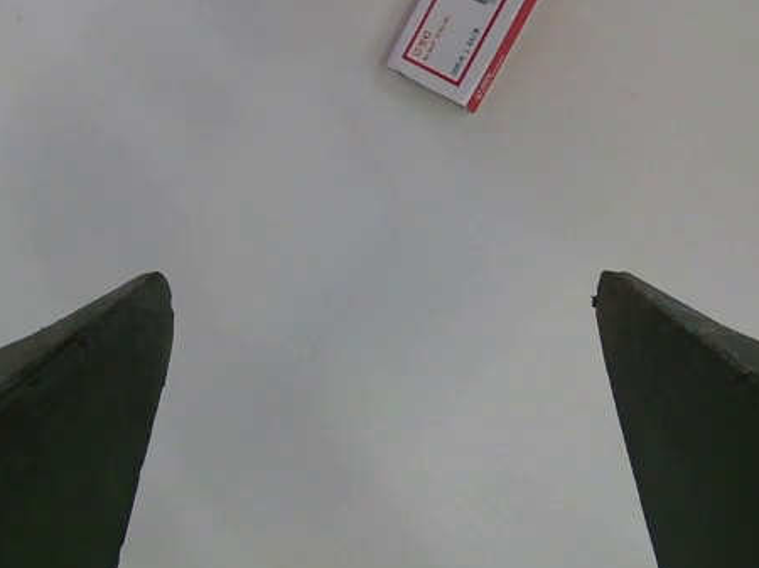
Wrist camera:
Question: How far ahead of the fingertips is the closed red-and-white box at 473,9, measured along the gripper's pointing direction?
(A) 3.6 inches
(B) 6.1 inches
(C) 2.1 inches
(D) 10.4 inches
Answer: (B)

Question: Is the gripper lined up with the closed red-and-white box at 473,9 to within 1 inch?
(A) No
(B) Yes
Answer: (A)

